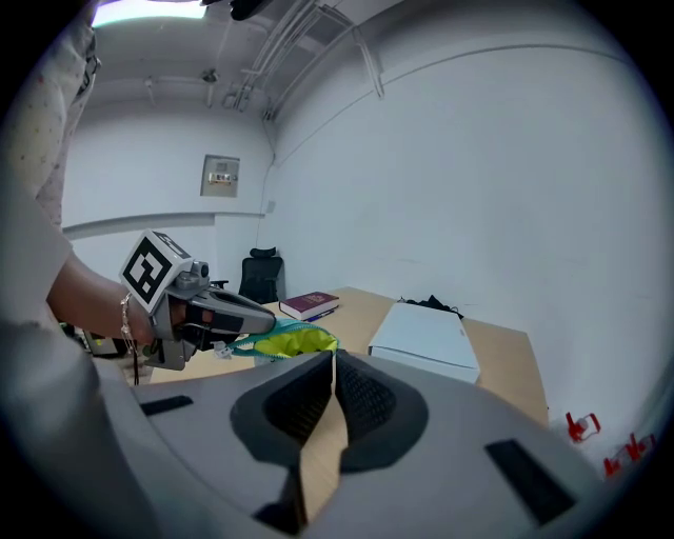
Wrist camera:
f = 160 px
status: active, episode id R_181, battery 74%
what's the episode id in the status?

R_181

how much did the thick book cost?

can't tell from the photo

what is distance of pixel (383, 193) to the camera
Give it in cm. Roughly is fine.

81cm

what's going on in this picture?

someone is using hand-held grippers at a wooden table with an open teal and yellow-green pouch, a thick dark red book and a white box on it, in a white-walled room.

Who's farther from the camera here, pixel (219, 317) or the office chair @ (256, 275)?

the office chair @ (256, 275)

